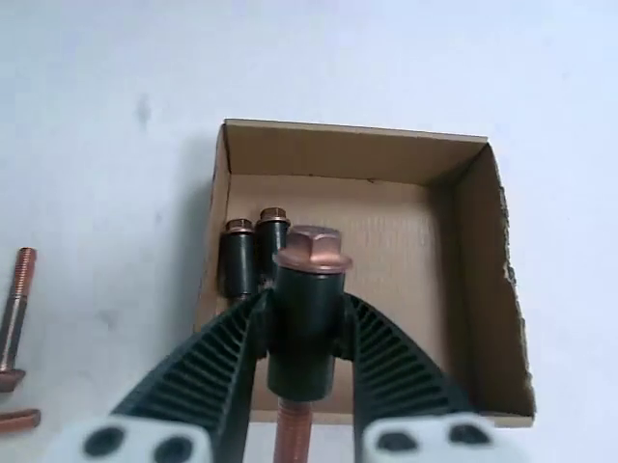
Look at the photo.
Query: Given 100mm, is the surface at (87, 327) nearer the camera than that? Return a boolean.
Result: false
Query: Is the surface at (81, 123) nearer than 600mm to the camera or not? Return a boolean.
Result: true
Query: If I drew a straight line from the surface at (81, 123) to the surface at (473, 137), how long would it be? Answer in a sentence.
Result: The segment joining the surface at (81, 123) and the surface at (473, 137) has a length of 238mm.
Query: what depth is the surface at (473, 137) at
Answer in a sentence.
Result: The z-distance from the camera to the surface at (473, 137) is 245mm.
Query: Please report the distance between the lens and the surface at (324, 171). Answer in a sentence.
Result: The surface at (324, 171) sits 270mm from the camera.
Query: between the surface at (250, 110) and the surface at (136, 244) which is further from camera
Answer in a sentence.
Result: As for the surface at (250, 110) and the surface at (136, 244), the farther away is the surface at (250, 110).
Query: Any idea how far the surface at (87, 327) is from the surface at (250, 110)? Answer in a sentence.
Result: A straight line from the surface at (87, 327) to the surface at (250, 110) would be 165mm long.
Query: How far away does the surface at (131, 236) sit from the point where this was shot? Answer in a sentence.
Result: The range from the camera to the surface at (131, 236) is 249mm.
